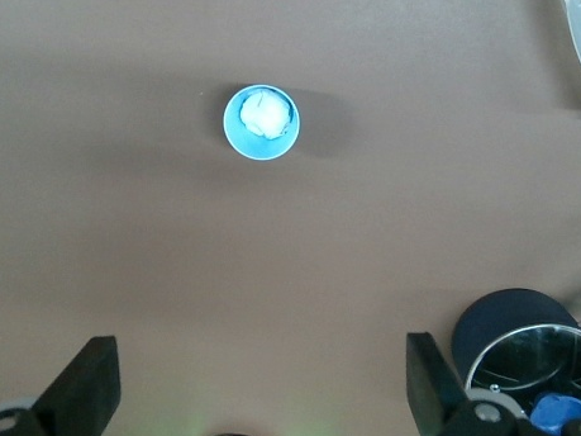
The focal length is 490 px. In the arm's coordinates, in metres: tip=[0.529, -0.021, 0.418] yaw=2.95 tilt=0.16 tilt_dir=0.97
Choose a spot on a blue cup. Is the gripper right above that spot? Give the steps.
Blue cup: pixel (261, 115)
Where the gripper would land: (306, 120)
Offset right in the image ≈ -0.048 m
Offset up in the image ≈ 0.010 m
Image right, in the arm's axes = (cos(yaw), sin(yaw)) = (cos(2.95), sin(2.95)) = (-0.982, 0.190)
Image up, in the arm's axes = (-sin(yaw), cos(yaw)) = (-0.190, -0.982)
Move = offset right × image right + offset up × image up = -0.048 × (-0.982, 0.190) + 0.010 × (-0.190, -0.982) = (0.045, -0.019) m
Goal = tip + move = (0.529, -0.021) + (0.045, -0.019) = (0.574, -0.040) m
Length of the move = √(0.045² + (-0.019)²) = 0.049 m
Lined up (within 0.02 m)? 0.049 ≥ 0.02, so no
